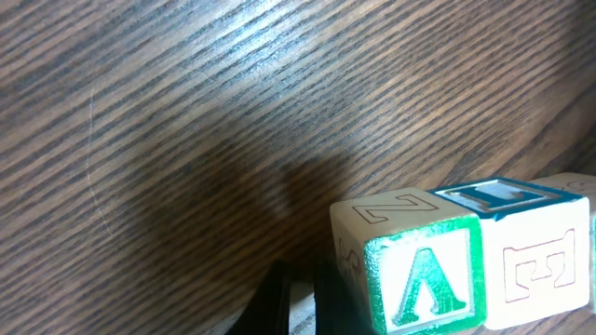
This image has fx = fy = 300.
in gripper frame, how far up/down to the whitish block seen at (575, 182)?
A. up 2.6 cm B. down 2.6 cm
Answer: A. up 2.6 cm
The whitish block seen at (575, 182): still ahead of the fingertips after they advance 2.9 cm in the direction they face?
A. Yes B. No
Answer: B. No
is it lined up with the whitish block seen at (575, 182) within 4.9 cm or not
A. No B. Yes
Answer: A. No
